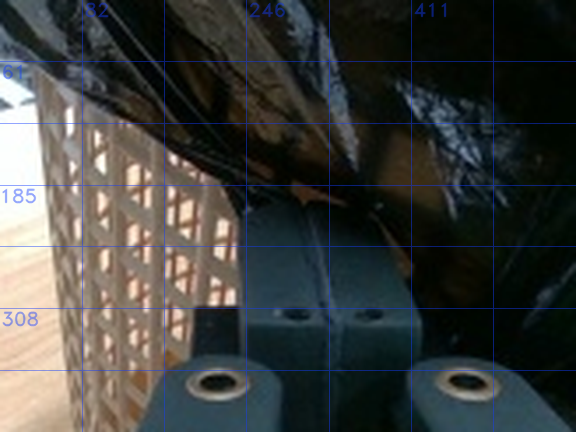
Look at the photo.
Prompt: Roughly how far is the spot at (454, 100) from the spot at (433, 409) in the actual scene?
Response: Best guess: 43 millimeters.

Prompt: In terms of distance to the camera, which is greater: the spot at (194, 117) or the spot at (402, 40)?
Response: Farther: the spot at (194, 117)

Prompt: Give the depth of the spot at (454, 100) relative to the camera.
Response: Estimated at 100 millimeters.

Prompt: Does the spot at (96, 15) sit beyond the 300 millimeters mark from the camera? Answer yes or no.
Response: No

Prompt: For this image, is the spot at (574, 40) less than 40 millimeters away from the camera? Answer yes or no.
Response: No

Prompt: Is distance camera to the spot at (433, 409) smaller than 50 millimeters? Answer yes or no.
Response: No

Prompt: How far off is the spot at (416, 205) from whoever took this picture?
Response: 110 millimeters, roughly.

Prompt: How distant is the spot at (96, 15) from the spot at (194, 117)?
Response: 23 millimeters or so.

